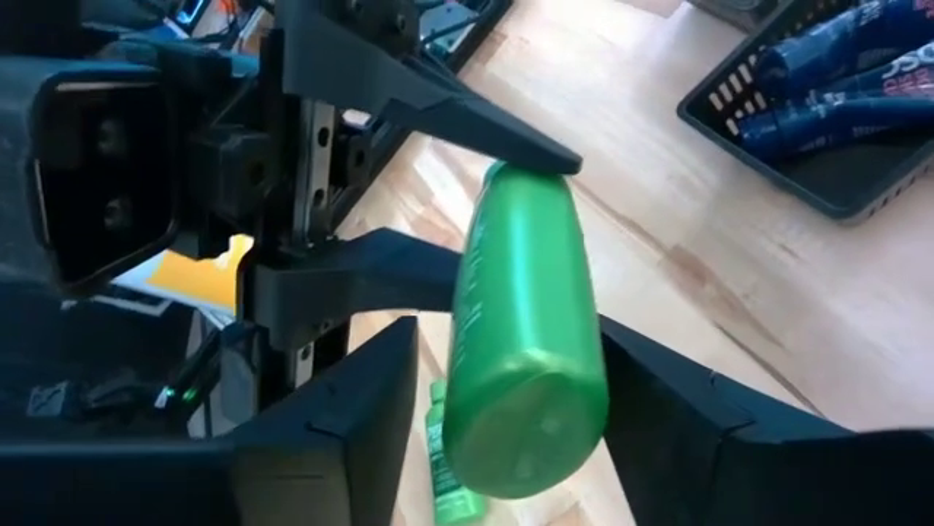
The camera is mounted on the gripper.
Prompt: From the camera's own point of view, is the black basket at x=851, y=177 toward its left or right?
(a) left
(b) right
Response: (b)

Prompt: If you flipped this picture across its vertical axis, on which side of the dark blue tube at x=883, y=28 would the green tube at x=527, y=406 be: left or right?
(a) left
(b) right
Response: (b)

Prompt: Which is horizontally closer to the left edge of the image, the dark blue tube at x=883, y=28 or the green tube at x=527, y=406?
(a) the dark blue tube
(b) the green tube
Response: (b)

